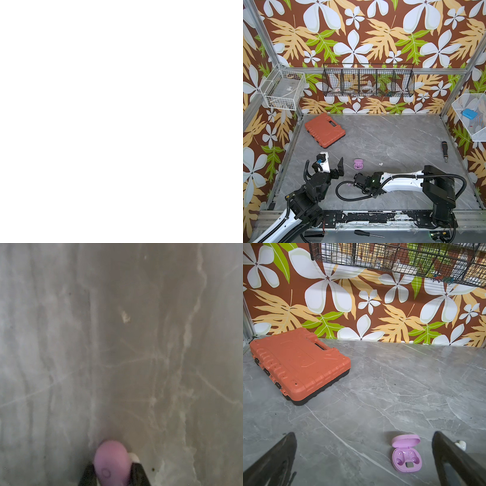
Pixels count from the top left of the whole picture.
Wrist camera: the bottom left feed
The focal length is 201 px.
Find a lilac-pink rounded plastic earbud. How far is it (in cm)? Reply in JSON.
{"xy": [109, 458], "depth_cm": 8.6}
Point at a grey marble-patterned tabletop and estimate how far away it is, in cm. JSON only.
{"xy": [42, 338], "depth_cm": 7.3}
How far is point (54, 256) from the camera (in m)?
0.068
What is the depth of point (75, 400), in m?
0.084
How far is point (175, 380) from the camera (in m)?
0.100
